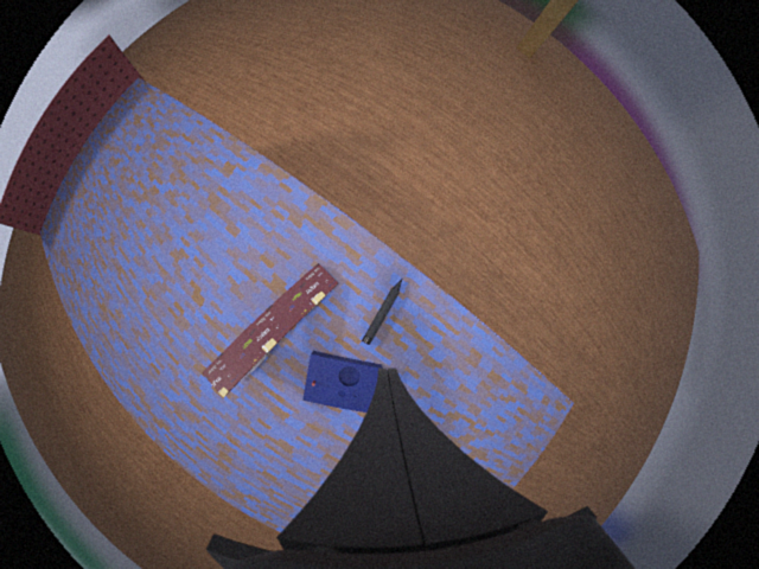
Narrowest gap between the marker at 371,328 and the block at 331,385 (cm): 3
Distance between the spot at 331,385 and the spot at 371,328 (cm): 11
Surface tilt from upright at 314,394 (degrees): 90
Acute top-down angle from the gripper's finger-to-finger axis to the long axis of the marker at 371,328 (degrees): 61
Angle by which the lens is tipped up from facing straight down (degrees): 8
